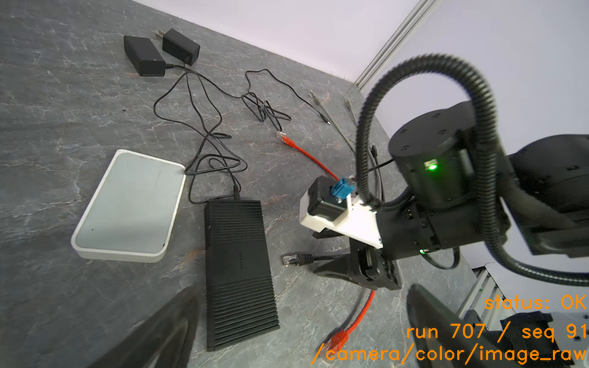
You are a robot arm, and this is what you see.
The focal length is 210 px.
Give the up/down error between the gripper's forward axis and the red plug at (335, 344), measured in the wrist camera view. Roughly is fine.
Around 19 cm down, I think.
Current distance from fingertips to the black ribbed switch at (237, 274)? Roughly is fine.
It measures 15 cm.
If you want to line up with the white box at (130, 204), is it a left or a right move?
Left.
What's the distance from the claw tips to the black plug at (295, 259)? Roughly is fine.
20 cm in a straight line.
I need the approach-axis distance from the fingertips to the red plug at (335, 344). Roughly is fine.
The red plug at (335, 344) is 8 cm ahead.
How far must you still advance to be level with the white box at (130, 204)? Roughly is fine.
Approx. 11 cm.
